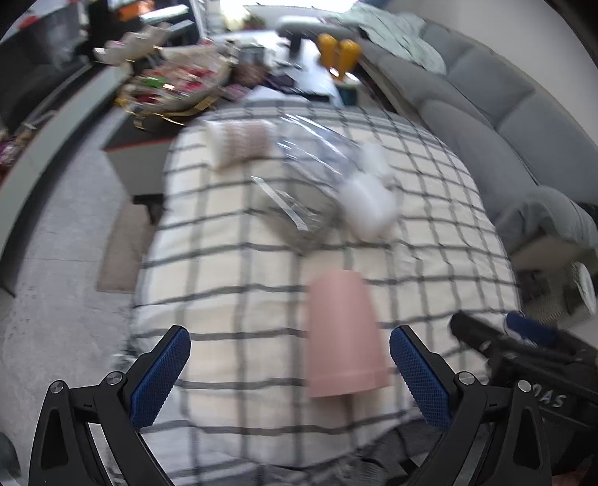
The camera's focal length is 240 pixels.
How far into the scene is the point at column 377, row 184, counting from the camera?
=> Around 0.275 metres.
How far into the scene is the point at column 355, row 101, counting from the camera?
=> Around 1.366 metres.
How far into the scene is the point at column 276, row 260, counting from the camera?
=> Around 0.272 metres.
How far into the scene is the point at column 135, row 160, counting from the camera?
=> Around 0.529 metres.
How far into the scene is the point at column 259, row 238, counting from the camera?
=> Around 0.282 metres.
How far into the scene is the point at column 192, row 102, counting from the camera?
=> Around 0.478 metres.
